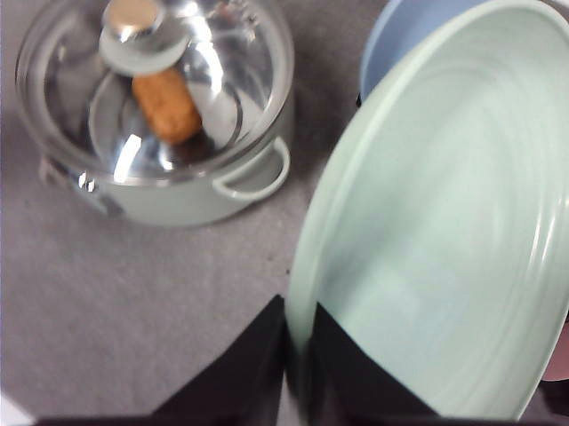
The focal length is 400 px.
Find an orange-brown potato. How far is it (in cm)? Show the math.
Pixel: (164, 99)
Opposite edges: (145, 115), (190, 96)
Size in pixels = √((190 − 145)² + (115 − 96)²) = 49 px
True size ≈ 4.8 cm
Depth = focal length × true size ÷ size in pixels = 400 × 4.8 ÷ 49 = 39.2 cm
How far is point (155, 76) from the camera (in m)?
0.39
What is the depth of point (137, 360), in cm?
39.9
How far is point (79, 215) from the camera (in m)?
0.45
